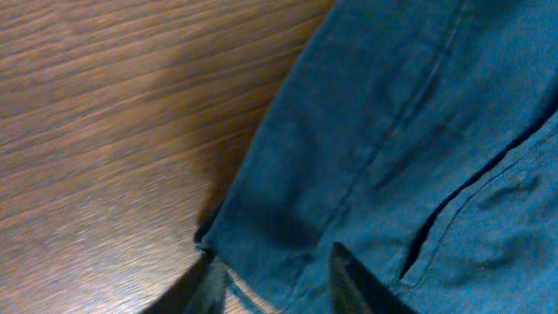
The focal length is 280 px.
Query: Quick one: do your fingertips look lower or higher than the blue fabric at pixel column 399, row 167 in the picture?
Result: lower
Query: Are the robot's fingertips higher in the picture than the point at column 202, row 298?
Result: yes
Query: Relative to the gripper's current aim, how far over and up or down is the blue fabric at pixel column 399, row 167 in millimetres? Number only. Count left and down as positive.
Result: [-56, -11]
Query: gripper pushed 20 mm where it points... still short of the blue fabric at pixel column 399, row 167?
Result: yes
